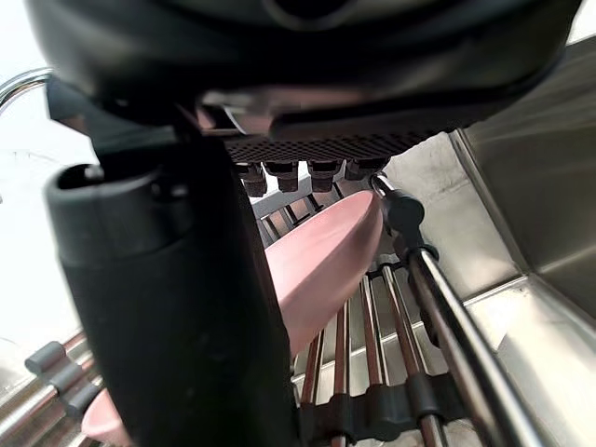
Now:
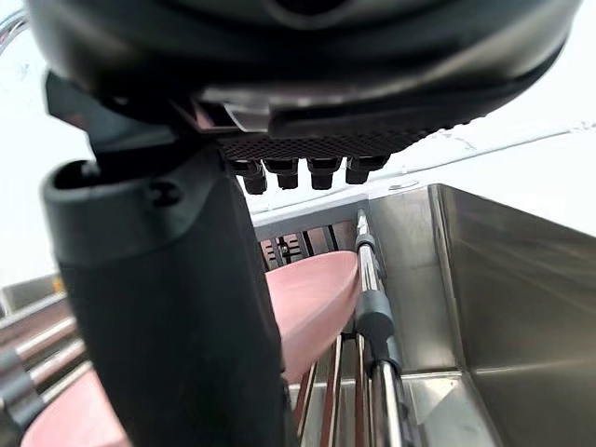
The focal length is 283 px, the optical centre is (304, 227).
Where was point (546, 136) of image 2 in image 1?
hidden
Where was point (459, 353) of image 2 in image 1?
[518, 259]
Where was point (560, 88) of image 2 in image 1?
out of view
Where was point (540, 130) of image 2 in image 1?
hidden
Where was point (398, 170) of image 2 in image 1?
hidden
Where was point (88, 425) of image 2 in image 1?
hidden
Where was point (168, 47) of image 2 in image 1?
on the gripper
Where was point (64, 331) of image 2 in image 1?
hidden
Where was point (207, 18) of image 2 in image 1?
on the gripper
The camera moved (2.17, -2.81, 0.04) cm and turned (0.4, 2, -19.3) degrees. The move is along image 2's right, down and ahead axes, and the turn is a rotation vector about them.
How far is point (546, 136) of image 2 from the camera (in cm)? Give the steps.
In image 1: hidden, so can't triangulate
Estimated depth ~ 35.8 cm
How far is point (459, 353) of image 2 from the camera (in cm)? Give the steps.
In image 1: (518, 259)
Lens distortion: small
With the camera's turn undone = (518, 259) rotated by (-0.4, -2, 19.3) degrees = (481, 326)
Shift in y = 326 - 353 = -27 px
Pixels from centre = 326 - 227 = 99 px
Depth = (focal length * move down - pixels from centre * move ahead) / shift = (283 * (-2.81) - 99 * 0.04) / (-27) = (-795.23 - 3.96) / (-27) = -799.19 / (-27) = 29.6 cm
